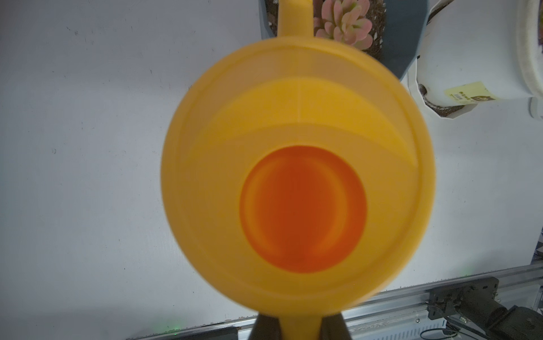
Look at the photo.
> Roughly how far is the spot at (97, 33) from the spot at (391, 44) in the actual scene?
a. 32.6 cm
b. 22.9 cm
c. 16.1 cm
a
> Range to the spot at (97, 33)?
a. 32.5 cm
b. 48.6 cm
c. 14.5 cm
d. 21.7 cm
d
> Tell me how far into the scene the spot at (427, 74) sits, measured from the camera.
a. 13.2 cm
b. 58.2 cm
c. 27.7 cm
c
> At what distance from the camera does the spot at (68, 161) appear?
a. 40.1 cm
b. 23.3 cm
b
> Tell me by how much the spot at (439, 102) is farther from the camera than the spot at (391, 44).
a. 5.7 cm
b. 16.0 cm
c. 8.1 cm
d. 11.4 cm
d
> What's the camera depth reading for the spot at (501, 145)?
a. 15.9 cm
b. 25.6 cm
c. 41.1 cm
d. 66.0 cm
c
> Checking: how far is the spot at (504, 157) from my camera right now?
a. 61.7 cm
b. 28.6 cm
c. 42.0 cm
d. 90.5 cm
c
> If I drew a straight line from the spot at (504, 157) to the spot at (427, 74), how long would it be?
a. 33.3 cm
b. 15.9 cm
a
